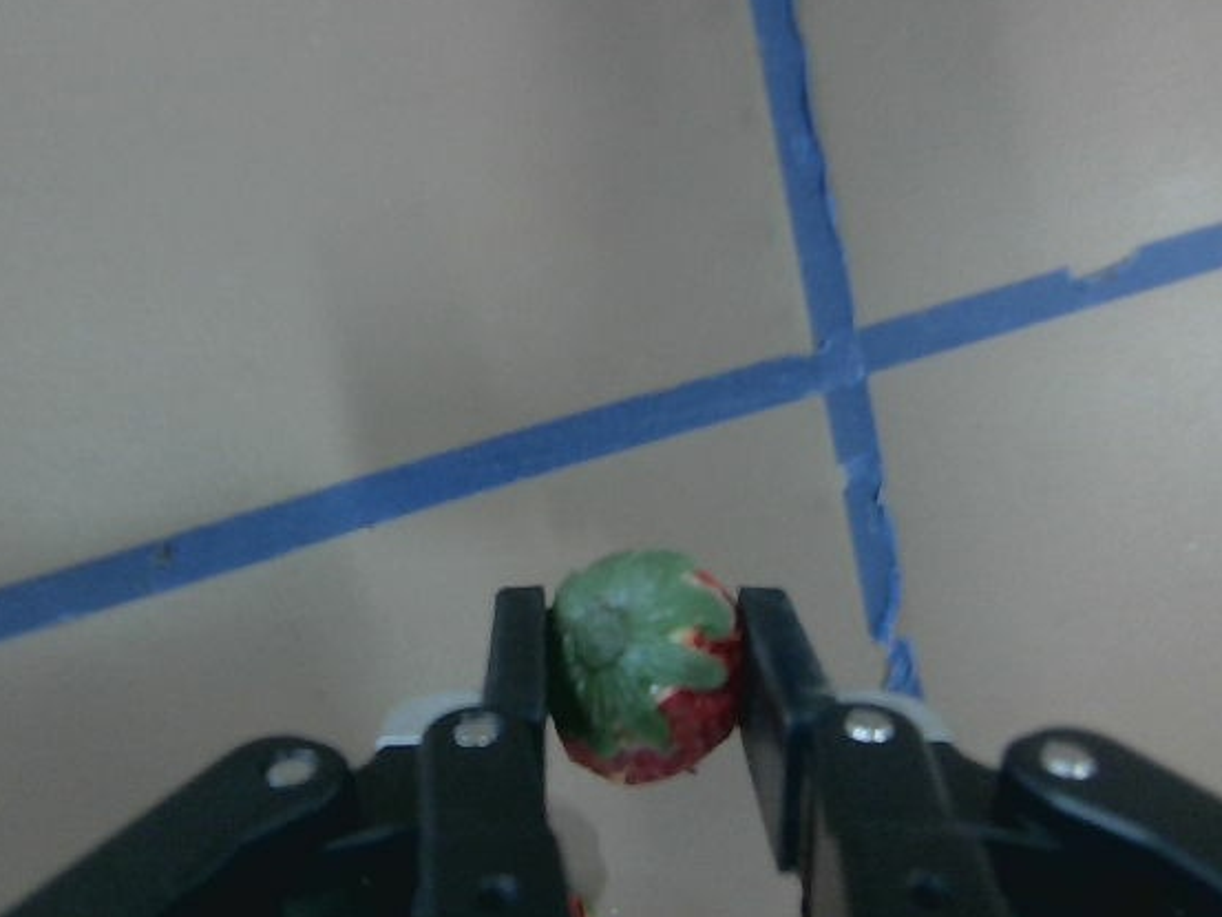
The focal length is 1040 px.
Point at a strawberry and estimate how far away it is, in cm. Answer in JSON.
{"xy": [648, 641], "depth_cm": 14.5}
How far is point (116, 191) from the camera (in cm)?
20.4
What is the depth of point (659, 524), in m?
0.229
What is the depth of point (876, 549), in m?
0.237
